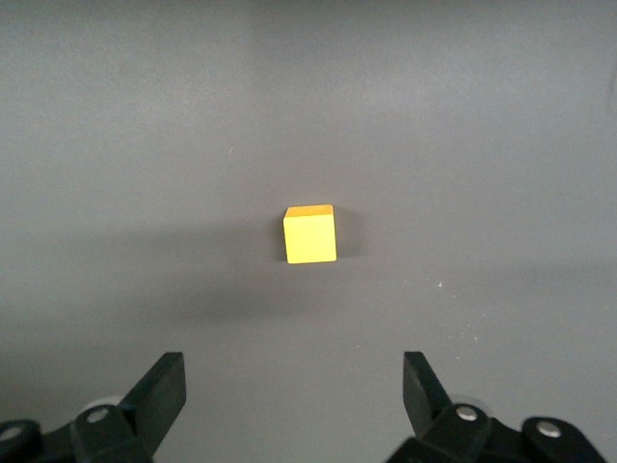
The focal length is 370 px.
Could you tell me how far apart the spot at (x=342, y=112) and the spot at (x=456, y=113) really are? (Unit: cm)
~12 cm.
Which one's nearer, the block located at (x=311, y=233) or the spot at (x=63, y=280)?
The block located at (x=311, y=233).
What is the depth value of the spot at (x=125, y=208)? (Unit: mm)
~427 mm.
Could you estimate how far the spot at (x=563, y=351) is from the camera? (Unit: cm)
~47 cm.
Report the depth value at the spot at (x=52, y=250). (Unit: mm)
~442 mm.
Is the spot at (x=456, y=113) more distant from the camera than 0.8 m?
No.
